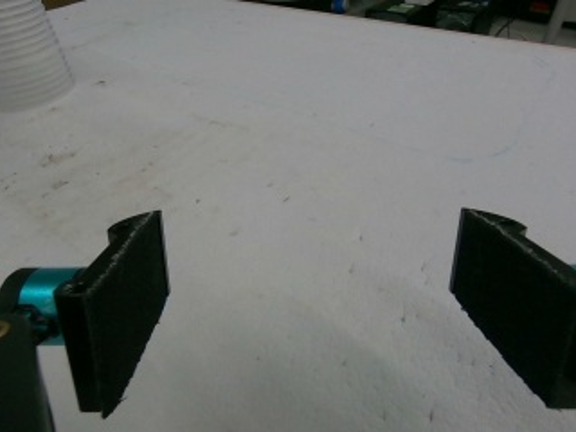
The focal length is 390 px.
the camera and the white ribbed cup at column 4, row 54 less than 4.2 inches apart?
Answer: no
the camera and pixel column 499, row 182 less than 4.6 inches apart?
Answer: no
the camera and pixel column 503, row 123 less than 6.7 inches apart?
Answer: no
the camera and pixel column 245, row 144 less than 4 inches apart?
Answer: no
